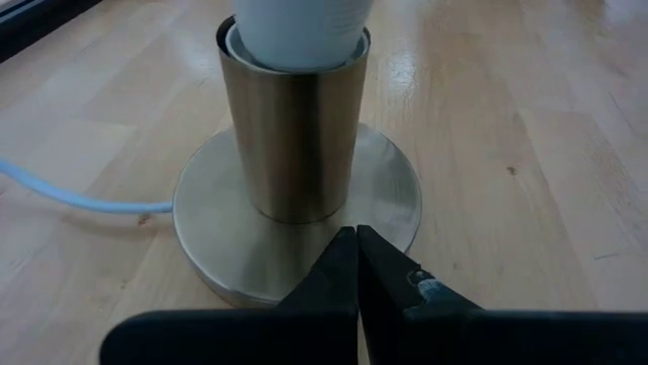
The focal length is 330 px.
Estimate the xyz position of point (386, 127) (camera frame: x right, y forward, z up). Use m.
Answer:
(0.034, 0.185, 0.033)

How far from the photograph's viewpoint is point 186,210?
0.131 metres

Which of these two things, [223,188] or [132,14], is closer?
[223,188]

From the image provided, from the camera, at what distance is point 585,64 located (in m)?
0.239

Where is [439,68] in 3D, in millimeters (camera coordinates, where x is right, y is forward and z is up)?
(80, 229, 82)

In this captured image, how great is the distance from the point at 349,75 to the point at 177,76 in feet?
0.557

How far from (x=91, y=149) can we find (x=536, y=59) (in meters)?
0.297

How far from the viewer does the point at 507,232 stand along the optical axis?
14.0 cm

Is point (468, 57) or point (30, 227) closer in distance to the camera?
point (30, 227)

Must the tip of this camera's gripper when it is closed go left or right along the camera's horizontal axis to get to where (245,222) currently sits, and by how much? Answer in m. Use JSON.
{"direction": "left", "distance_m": 0.042}

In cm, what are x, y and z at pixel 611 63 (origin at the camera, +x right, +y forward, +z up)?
(21.1, 24.1, 9.1)

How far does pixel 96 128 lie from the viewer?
177 mm

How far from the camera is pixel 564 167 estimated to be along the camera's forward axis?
0.550ft

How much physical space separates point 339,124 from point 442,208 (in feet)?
0.249

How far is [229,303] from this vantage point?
116 millimetres

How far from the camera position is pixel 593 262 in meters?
0.132

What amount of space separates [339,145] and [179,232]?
7.0 cm

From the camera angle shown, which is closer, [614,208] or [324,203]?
[324,203]

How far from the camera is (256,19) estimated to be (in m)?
0.073

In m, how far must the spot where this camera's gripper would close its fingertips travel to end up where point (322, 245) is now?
0.018

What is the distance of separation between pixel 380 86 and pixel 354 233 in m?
0.139

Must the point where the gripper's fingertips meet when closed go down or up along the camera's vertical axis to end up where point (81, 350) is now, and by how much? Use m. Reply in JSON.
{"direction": "down", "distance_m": 0.034}

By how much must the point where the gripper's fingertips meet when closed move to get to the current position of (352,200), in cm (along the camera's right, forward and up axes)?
(0.1, 2.6, 1.3)

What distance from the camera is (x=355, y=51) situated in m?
0.088

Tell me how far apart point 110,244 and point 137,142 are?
6.2cm

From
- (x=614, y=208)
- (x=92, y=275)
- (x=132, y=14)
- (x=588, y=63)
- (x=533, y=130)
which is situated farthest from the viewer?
(x=132, y=14)

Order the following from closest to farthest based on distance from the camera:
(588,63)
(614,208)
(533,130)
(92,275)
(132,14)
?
(92,275) → (614,208) → (533,130) → (588,63) → (132,14)
